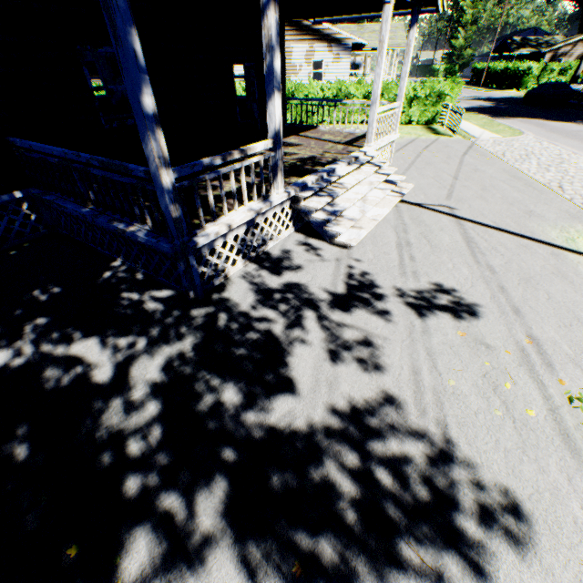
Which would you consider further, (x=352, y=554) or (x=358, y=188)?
(x=358, y=188)

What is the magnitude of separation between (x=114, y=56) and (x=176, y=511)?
20.7 m

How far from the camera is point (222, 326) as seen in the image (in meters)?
4.46

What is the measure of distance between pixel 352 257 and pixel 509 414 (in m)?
3.64

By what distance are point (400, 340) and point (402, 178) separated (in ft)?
21.5

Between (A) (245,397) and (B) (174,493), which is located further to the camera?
(A) (245,397)

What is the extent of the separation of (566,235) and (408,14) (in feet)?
27.7

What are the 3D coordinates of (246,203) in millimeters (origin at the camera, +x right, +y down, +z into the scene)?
(-816, -1590, 5273)

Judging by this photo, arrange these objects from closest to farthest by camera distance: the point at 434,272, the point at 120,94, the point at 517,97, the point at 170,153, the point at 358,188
the point at 434,272 → the point at 358,188 → the point at 170,153 → the point at 120,94 → the point at 517,97

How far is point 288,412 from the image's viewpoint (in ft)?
11.0

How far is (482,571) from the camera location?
2273mm

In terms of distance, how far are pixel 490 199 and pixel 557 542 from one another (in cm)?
852

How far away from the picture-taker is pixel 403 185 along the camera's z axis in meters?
8.98

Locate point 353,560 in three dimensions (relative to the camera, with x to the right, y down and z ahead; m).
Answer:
(0.50, 2.16, 2.33)

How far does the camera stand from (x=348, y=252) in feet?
20.2

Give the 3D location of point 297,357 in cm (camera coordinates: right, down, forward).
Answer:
(8, 90, 397)

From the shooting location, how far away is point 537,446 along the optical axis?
3.01m

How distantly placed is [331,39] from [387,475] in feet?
95.7

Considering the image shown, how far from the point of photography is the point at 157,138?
3.46m

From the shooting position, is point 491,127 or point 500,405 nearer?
point 500,405

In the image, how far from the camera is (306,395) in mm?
3508

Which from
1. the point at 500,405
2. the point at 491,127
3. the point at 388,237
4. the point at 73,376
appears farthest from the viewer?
the point at 491,127

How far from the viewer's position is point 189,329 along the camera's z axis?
174 inches
